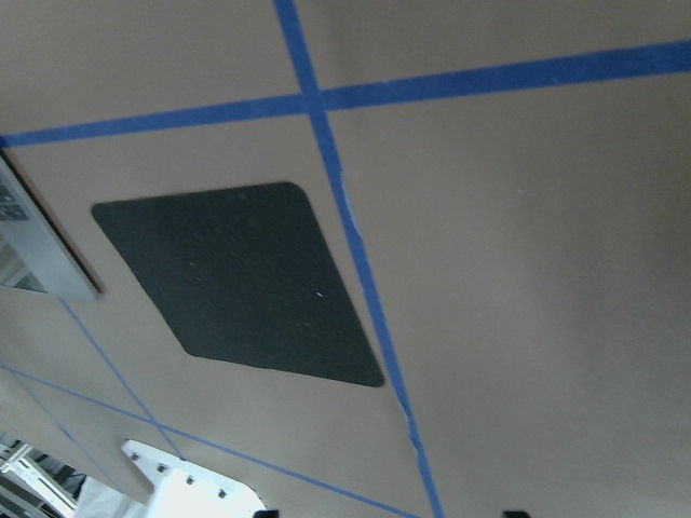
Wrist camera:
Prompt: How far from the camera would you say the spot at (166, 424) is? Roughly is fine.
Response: 0.62 metres

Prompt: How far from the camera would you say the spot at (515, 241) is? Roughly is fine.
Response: 0.22 metres

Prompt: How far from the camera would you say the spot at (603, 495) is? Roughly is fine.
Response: 0.31 metres

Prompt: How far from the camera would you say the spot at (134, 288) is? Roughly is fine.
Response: 0.43 metres

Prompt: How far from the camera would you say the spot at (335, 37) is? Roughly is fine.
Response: 0.20 metres

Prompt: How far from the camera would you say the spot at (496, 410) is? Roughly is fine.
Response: 0.30 metres

